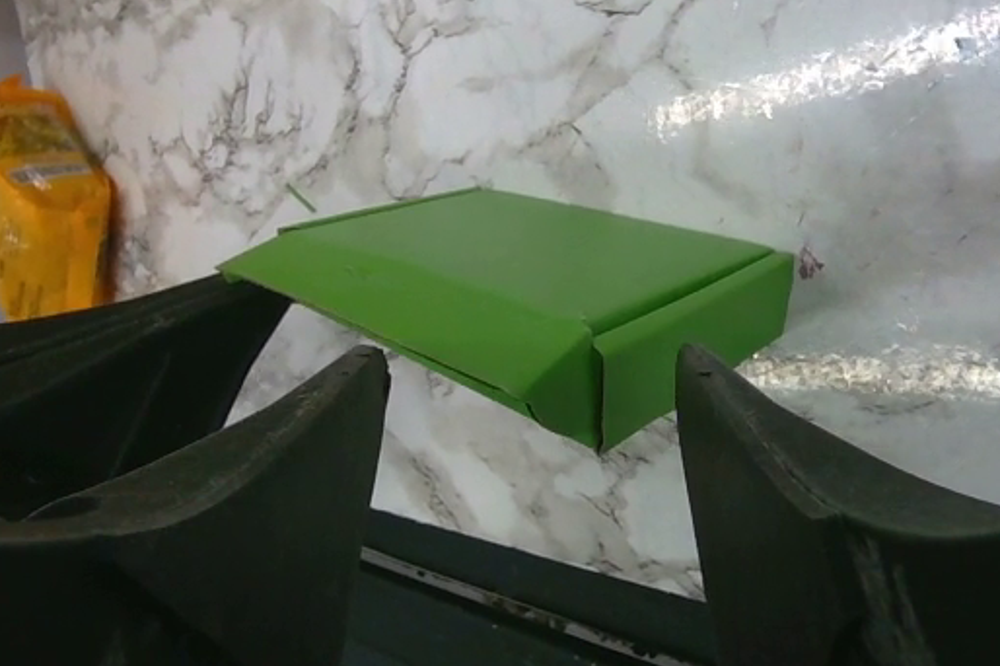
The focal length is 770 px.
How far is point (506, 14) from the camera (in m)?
0.27
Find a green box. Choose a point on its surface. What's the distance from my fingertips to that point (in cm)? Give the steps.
Where the fingertips would meet: pixel (528, 366), depth ≈ 14.9 cm
Green box: pixel (557, 308), depth ≈ 16.3 cm
Forward = object depth - fingertip depth = 16.3 - 14.9 = 1.4 cm
Right of the fingertips ≈ 0.6 cm
Down from the fingertips ≈ -1.0 cm
Straight-line distance = √(forward² + right² + down²) = √(1.4² + 0.6² + (-1.0)²) = 1.8 cm
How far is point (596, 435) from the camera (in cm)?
15.7
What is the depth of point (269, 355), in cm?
43.1
